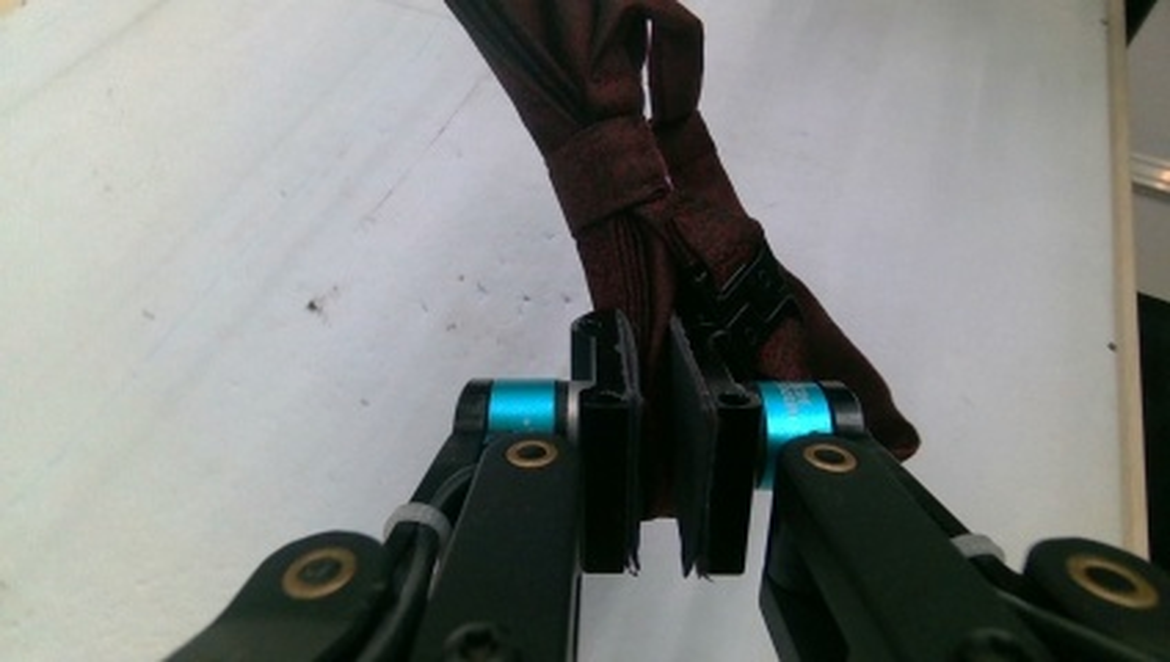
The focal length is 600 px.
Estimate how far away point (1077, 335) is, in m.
0.207
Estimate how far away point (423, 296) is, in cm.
21.2
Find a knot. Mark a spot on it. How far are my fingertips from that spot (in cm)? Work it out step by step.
Where the fingertips would meet: pixel (636, 370), depth: about 11.4 cm
Knot: pixel (608, 169), depth: about 9.2 cm
Ahead = object depth - fingertip depth = 9.2 - 11.4 = -2.2 cm
Right of the fingertips: about -0.6 cm
Down from the fingertips: about -3.2 cm
Distance = sqrt(ahead^2 + right^2 + down^2) = sqrt((-2.2)^2 + (-0.6)^2 + (-3.2)^2) = 3.9 cm
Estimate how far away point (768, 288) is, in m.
0.095
